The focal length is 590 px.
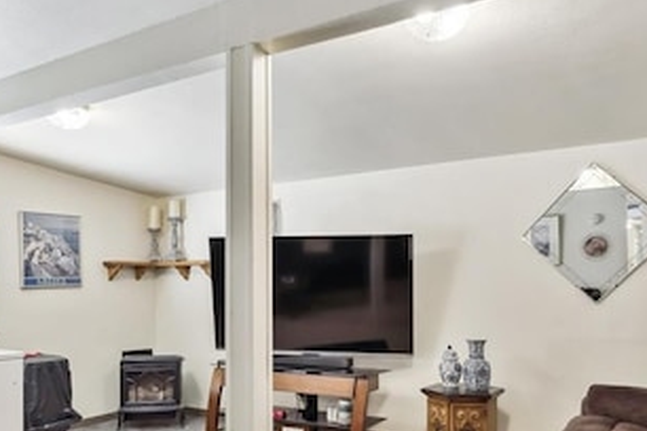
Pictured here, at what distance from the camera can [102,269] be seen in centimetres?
516

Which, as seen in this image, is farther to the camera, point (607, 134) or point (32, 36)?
point (607, 134)

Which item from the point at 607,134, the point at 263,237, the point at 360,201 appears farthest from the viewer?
the point at 360,201

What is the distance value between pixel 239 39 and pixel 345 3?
434 millimetres

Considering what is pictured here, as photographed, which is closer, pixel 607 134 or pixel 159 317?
pixel 607 134

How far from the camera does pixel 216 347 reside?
499cm

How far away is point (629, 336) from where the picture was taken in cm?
361

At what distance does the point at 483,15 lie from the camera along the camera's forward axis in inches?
102

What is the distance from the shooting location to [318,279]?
13.8 feet

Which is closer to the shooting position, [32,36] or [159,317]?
[32,36]

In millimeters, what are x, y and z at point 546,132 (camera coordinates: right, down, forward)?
(1353, -476, 3730)

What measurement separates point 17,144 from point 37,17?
85.4 inches

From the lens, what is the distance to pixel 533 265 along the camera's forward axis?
12.9 ft

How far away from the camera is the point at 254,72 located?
2255mm

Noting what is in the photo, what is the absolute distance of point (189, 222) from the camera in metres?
5.54

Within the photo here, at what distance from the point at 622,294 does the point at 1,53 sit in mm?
3663

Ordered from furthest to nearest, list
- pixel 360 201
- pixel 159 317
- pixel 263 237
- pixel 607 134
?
pixel 159 317, pixel 360 201, pixel 607 134, pixel 263 237

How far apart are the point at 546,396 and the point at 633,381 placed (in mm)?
518

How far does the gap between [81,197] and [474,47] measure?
3574 mm

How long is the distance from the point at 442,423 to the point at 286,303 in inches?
54.9

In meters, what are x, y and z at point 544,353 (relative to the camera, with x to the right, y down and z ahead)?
(1.46, 0.93, 3.82)

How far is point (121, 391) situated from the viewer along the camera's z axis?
4786 millimetres

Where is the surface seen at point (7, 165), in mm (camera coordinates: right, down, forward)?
(-2412, -350, 4546)
